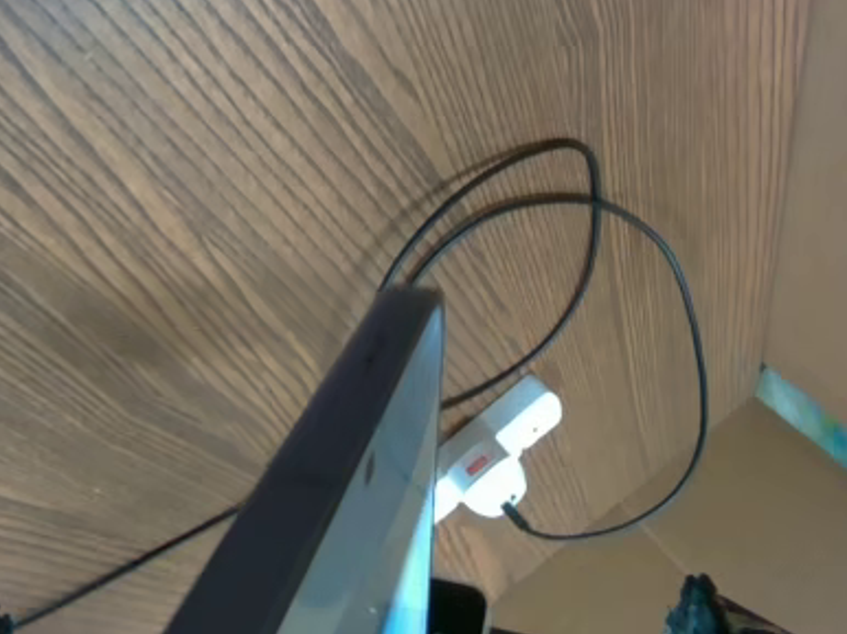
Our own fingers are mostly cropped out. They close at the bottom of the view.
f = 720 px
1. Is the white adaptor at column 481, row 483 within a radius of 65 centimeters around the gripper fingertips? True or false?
true
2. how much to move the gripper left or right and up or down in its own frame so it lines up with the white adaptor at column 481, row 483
10.1 centimeters to the right, 23.3 centimeters down
